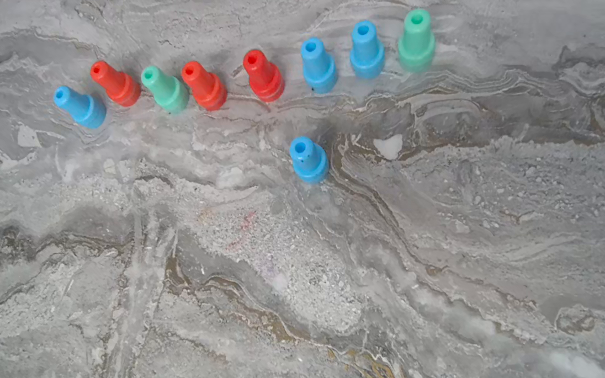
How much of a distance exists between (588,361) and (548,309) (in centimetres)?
3.4

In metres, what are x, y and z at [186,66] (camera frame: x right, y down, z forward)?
(-0.090, -0.087, 0.303)

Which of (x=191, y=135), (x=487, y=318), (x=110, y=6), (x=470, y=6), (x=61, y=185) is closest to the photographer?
(x=487, y=318)

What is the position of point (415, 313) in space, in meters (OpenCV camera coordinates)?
(0.077, 0.080, 0.245)

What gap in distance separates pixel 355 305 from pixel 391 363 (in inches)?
1.71

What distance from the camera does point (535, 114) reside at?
25.9 cm

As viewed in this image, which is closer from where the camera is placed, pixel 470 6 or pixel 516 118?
pixel 516 118

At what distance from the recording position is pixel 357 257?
0.870 feet

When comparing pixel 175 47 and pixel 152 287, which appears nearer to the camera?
pixel 152 287

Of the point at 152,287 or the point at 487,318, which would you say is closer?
the point at 487,318

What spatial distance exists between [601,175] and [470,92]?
9.9cm

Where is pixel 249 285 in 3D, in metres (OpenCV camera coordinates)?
(-0.041, 0.070, 0.281)

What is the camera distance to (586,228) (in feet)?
0.758

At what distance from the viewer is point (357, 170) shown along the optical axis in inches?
11.15

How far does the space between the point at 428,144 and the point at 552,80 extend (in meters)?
0.091

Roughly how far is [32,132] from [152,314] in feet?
0.743

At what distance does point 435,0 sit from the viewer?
303mm

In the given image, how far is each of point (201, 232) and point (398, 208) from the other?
0.519 ft

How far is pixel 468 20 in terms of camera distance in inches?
11.47

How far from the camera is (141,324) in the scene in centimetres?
29.7

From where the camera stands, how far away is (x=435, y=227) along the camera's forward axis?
257 mm

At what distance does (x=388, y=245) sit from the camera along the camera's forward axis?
262 millimetres

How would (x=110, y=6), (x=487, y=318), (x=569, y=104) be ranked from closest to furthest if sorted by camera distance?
(x=487, y=318), (x=569, y=104), (x=110, y=6)
